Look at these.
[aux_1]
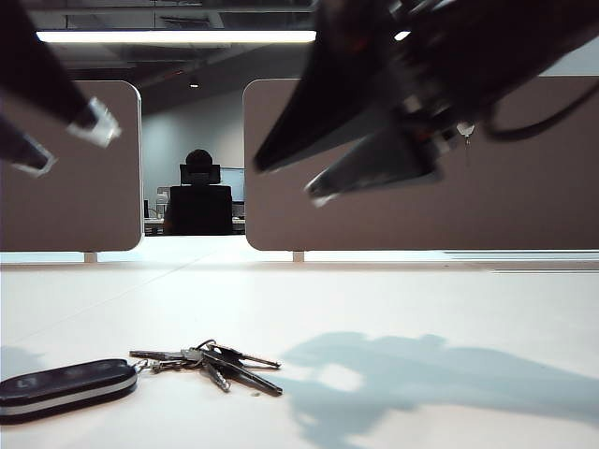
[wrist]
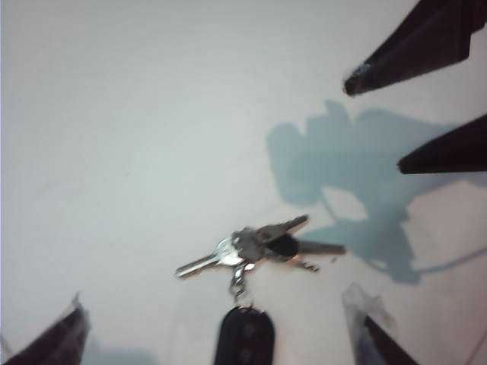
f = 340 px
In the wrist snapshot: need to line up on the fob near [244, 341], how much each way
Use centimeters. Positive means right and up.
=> (0.5, -10.7)
